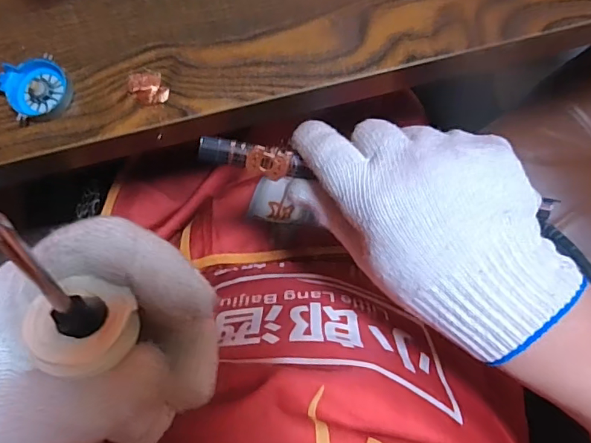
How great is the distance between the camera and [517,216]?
0.245 m

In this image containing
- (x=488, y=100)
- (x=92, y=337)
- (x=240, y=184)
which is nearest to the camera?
(x=92, y=337)

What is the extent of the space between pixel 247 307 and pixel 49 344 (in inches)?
7.84

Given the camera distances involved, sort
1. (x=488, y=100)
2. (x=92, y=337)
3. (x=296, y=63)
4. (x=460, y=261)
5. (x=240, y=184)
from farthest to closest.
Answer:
1. (x=488, y=100)
2. (x=240, y=184)
3. (x=296, y=63)
4. (x=460, y=261)
5. (x=92, y=337)

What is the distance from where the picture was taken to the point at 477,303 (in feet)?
0.797

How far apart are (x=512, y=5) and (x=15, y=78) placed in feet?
1.108

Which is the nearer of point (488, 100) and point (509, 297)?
point (509, 297)

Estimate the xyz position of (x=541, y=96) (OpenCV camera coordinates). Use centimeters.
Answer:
(31.4, -16.1, 61.1)

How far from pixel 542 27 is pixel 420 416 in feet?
0.850

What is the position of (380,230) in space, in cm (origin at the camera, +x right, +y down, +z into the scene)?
(4.2, 0.4, 24.0)

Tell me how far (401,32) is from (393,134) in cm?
10.3

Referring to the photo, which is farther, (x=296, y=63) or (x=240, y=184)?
(x=240, y=184)

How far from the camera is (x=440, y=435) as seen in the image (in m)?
0.273

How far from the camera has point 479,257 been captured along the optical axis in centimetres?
23.9

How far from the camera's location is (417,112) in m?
0.563

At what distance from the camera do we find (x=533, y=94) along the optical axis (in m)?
0.609

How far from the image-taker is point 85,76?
315 mm

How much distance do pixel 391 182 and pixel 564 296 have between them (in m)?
0.101

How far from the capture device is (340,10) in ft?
1.051

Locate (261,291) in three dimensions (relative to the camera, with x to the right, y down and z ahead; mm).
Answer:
(-25, 51, 361)

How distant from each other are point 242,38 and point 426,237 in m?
0.186

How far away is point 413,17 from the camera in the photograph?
12.54 inches

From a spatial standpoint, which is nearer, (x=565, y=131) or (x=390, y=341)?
(x=390, y=341)
